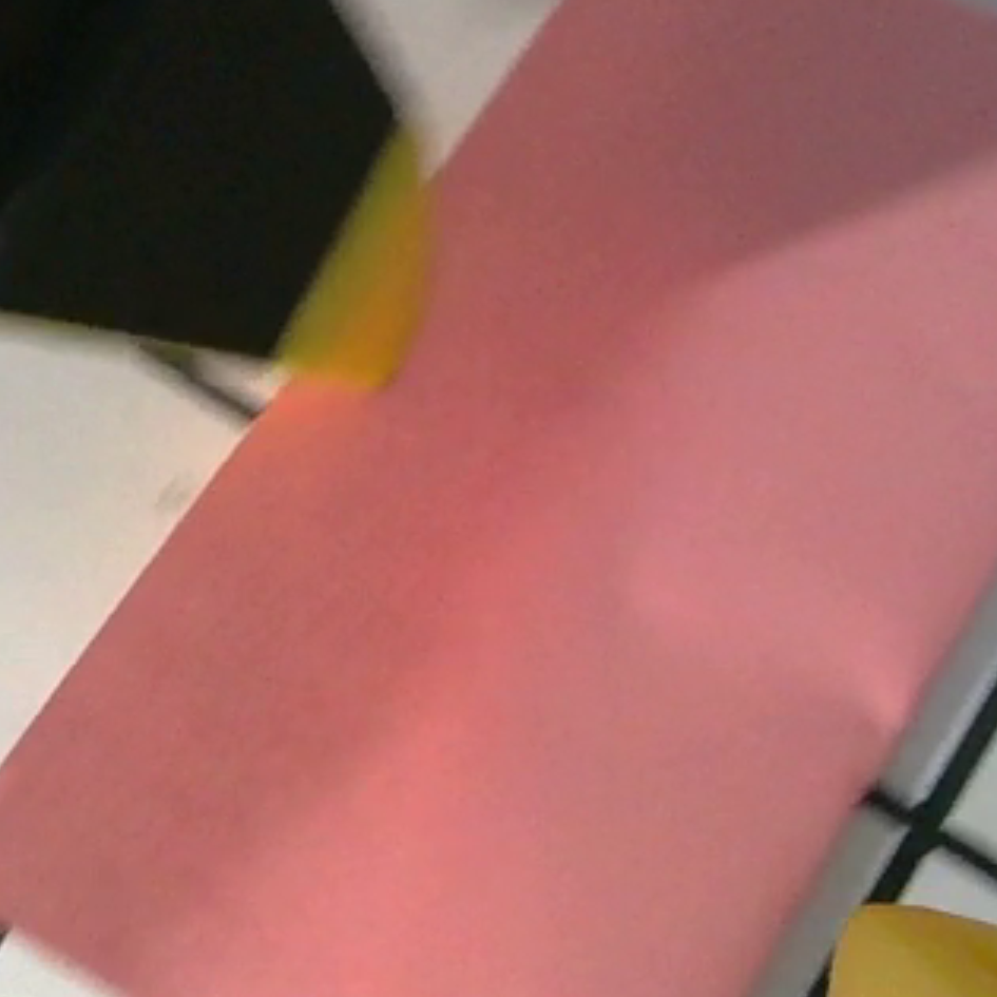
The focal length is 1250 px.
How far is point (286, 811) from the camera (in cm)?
18.2
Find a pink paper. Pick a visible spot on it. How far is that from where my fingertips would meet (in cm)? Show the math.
Where the fingertips would meet: at (368, 987), depth: about 9.3 cm
Pink paper: at (438, 796), depth: about 17.9 cm
Forward = object depth - fingertip depth = 17.9 - 9.3 = 8.6 cm
Right of the fingertips: about 1.2 cm
Down from the fingertips: about 0.4 cm
Distance = sqrt(forward^2 + right^2 + down^2) = sqrt(8.6^2 + 1.2^2 + 0.4^2) = 8.7 cm
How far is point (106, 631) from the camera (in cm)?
19.6
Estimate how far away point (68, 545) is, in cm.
20.2
